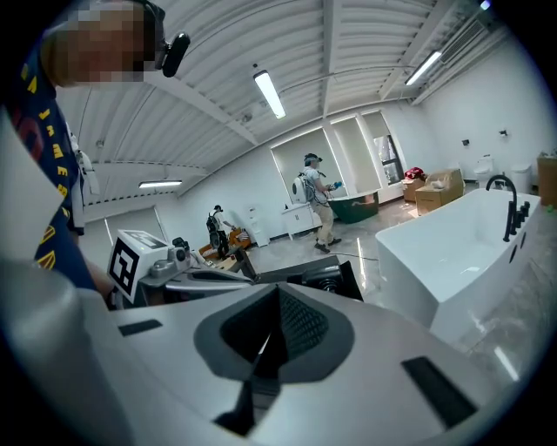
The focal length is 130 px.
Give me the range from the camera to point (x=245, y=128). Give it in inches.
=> roughly 103.2 inches
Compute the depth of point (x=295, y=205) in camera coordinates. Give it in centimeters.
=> roughly 339.6 centimeters
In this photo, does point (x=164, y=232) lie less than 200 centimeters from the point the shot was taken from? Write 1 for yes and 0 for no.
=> 0
